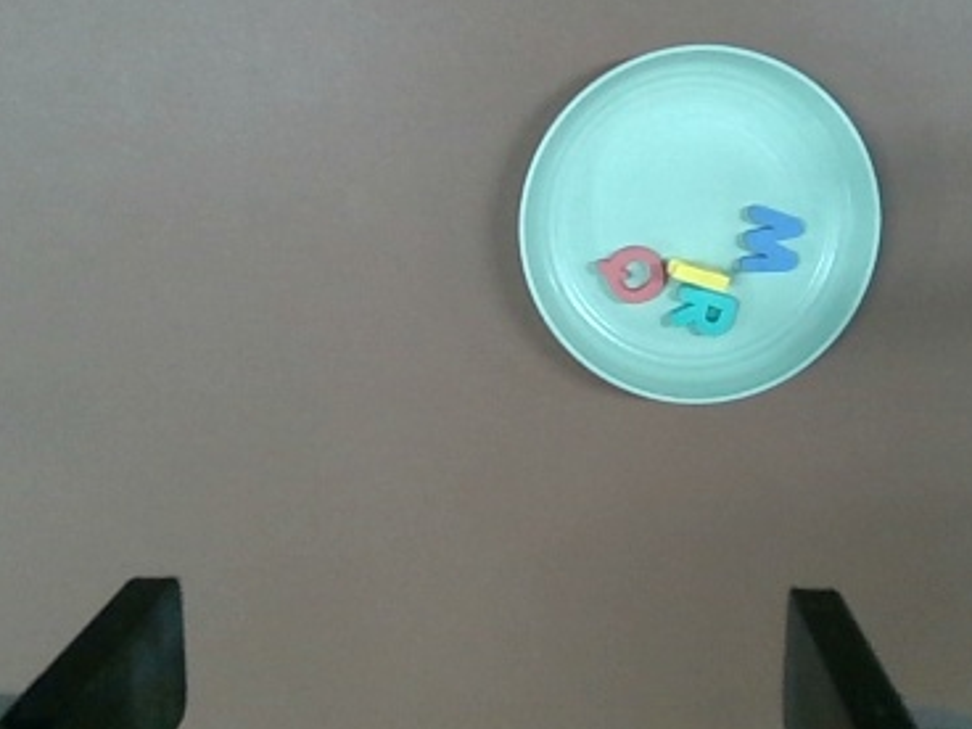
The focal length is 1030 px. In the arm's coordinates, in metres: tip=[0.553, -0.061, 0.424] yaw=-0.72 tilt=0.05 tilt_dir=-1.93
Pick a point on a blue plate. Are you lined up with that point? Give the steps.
Blue plate: pixel (688, 136)
Spot straight below the gripper: (522, 270)
Error right in the picture ≈ 0.094 m
Error up in the picture ≈ 0.072 m
Picture right, in the arm's axes = (cos(yaw), sin(yaw)) = (cos(-0.72), sin(-0.72)) = (0.752, -0.659)
Picture up, in the arm's axes = (-sin(yaw), cos(yaw)) = (0.659, 0.752)
Move = error right * picture right + error up * picture up = 0.094 * (0.752, -0.659) + 0.072 * (0.659, 0.752) = (0.118, -0.008) m
Goal = tip + move = (0.553, -0.061) + (0.118, -0.008) = (0.671, -0.069) m
Distance to move = sqrt(0.118^2 + (-0.008)^2) = 0.118 m
Lined up (within 0.02 m)? 0.118 >= 0.02, so no
